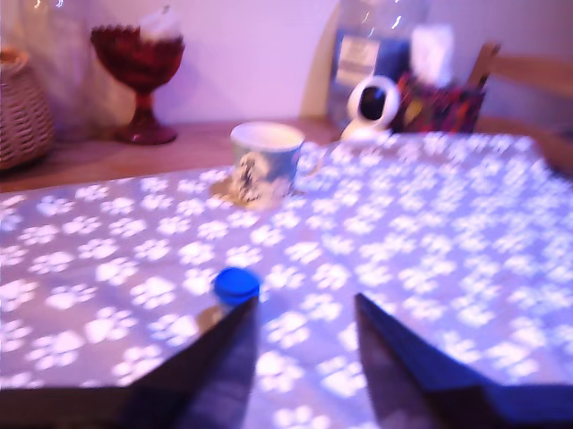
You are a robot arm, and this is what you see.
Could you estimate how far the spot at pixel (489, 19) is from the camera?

approximately 86 cm

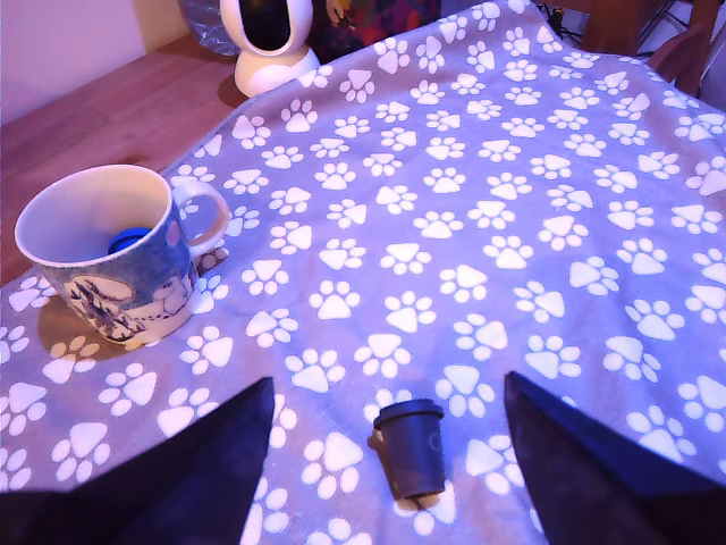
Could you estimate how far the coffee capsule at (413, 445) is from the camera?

approximately 24 cm

